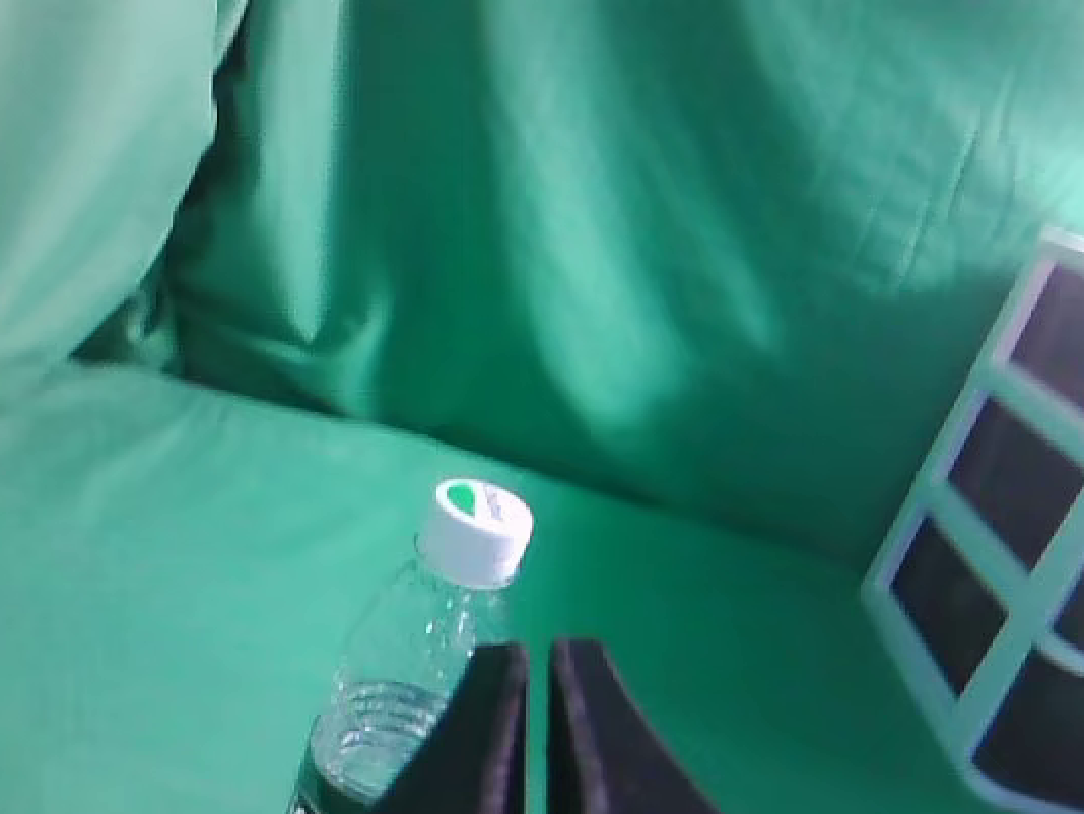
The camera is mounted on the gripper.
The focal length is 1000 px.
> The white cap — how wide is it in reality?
1.1 inches wide.
